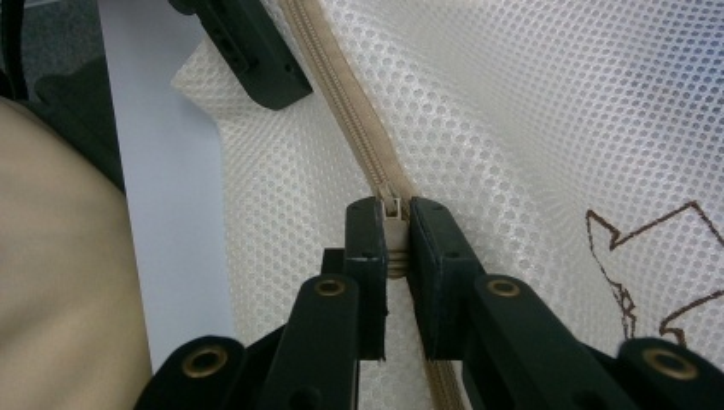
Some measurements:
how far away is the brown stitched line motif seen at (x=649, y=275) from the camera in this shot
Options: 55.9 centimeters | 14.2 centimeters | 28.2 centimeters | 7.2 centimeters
14.2 centimeters
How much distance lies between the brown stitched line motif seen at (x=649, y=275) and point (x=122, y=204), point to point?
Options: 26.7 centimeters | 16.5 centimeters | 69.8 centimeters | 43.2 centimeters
26.7 centimeters
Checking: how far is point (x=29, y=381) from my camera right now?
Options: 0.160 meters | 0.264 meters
0.160 meters
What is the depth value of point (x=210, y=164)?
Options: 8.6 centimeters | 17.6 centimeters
17.6 centimeters
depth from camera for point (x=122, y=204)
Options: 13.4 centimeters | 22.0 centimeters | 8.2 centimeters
22.0 centimeters
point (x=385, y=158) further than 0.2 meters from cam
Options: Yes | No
No
